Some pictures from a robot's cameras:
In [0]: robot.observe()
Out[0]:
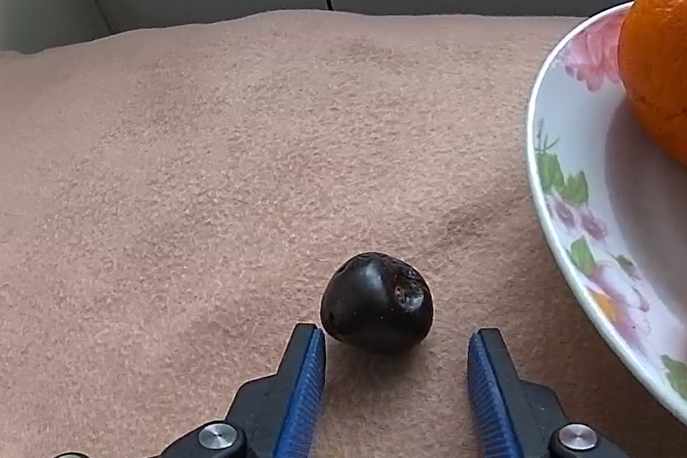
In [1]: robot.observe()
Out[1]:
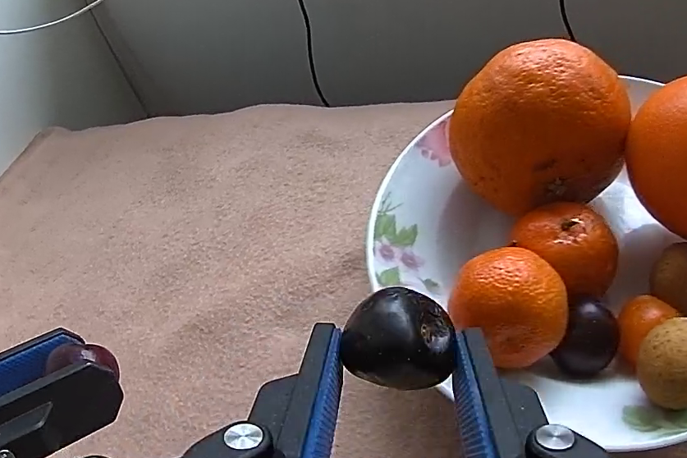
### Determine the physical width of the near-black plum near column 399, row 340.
~0.026 metres

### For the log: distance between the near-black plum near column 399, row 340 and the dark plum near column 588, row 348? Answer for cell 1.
~0.076 metres

